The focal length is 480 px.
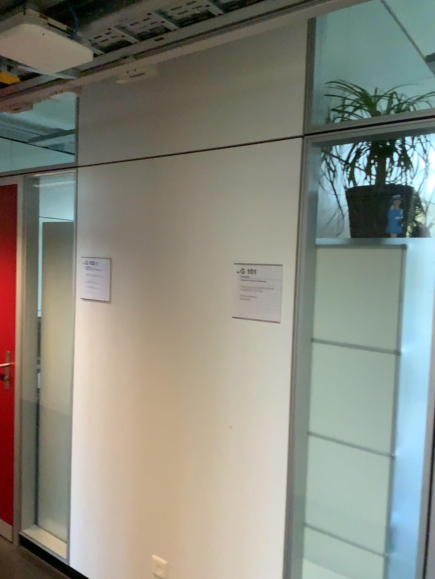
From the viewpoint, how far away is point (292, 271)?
5.62ft

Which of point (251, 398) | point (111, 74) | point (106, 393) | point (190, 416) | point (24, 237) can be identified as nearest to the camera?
point (111, 74)

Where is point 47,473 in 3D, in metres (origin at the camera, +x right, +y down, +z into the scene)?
(-0.99, 1.11, 2.81)

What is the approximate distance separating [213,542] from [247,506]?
0.25 meters

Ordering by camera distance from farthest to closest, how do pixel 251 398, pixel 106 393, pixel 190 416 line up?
pixel 106 393
pixel 190 416
pixel 251 398

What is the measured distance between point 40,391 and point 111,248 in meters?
1.08

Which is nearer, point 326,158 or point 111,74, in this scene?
point 111,74

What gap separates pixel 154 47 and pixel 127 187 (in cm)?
86

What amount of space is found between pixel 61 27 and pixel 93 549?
90.9 inches

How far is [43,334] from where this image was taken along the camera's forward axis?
2762 millimetres

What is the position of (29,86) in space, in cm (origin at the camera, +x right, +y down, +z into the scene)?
(-69, -73, 179)

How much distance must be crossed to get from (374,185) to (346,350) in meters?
0.64

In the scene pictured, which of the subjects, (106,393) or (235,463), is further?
(106,393)

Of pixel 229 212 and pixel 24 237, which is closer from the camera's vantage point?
pixel 229 212

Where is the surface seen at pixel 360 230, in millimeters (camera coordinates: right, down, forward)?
(532, -195, 1783)

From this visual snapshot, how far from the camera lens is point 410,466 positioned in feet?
5.15

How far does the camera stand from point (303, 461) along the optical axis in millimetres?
1813

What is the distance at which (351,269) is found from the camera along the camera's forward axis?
1.71 meters

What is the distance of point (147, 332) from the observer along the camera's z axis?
2146mm

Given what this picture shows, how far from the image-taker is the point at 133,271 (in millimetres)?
2191

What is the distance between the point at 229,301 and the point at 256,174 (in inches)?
19.4

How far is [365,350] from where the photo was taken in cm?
168

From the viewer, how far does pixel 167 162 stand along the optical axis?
206 centimetres
